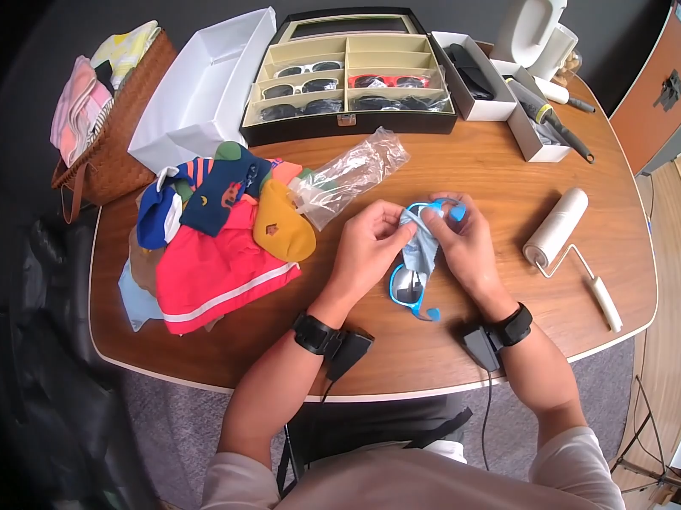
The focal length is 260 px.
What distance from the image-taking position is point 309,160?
0.416 metres

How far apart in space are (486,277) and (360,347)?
6.42 inches

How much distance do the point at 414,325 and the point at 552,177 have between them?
0.365 meters

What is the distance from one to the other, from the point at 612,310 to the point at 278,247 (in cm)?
55.2

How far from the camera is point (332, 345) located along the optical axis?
0.942 feet

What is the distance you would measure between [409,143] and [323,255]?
8.79 inches

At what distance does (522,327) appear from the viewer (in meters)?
0.240

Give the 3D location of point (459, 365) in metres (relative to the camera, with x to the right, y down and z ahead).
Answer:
(0.154, 0.148, 0.301)

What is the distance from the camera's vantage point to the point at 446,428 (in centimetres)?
39.3

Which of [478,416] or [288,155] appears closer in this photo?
[288,155]

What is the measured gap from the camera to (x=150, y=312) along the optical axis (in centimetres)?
35.9

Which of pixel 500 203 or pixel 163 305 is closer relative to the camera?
pixel 163 305

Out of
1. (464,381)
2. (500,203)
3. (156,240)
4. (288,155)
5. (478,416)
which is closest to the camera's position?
(156,240)

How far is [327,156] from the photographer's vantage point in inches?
16.28

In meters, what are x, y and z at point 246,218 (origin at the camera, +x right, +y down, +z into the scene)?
(-0.125, -0.048, 0.329)

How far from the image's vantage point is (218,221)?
28.8 centimetres

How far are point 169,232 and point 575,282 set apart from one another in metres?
0.594

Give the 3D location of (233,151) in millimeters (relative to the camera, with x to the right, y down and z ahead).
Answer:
(-142, -134, 303)

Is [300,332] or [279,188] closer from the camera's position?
[300,332]

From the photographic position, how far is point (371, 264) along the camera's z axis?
278 millimetres

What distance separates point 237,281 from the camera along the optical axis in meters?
0.355

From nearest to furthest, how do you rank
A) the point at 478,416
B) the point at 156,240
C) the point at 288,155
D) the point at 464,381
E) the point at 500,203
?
1. the point at 156,240
2. the point at 464,381
3. the point at 500,203
4. the point at 288,155
5. the point at 478,416

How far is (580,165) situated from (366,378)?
573mm
